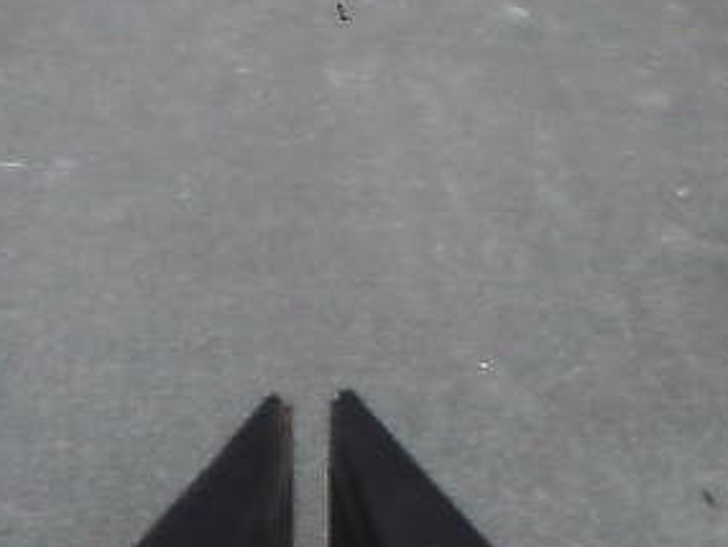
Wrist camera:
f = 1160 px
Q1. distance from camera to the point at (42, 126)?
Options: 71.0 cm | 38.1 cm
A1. 38.1 cm

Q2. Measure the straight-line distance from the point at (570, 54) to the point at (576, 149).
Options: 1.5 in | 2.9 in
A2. 2.9 in

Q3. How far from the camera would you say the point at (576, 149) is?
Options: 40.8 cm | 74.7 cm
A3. 40.8 cm

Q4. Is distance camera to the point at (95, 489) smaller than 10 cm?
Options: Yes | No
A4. No

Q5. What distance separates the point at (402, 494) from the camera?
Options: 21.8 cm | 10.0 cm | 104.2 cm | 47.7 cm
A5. 10.0 cm

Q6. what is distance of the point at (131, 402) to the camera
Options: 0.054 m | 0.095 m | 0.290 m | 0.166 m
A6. 0.290 m

